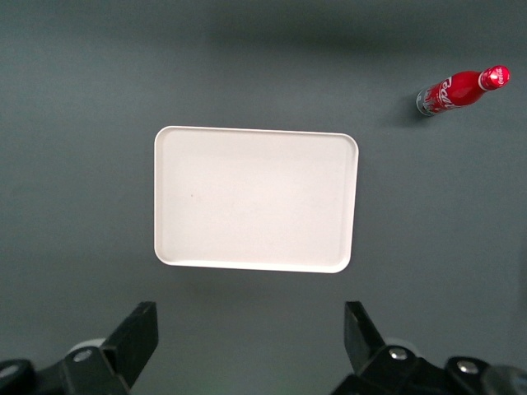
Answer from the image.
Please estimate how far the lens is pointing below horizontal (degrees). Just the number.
83
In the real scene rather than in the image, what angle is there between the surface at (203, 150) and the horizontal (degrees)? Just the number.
0
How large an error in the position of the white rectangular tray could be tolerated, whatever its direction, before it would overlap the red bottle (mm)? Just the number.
123
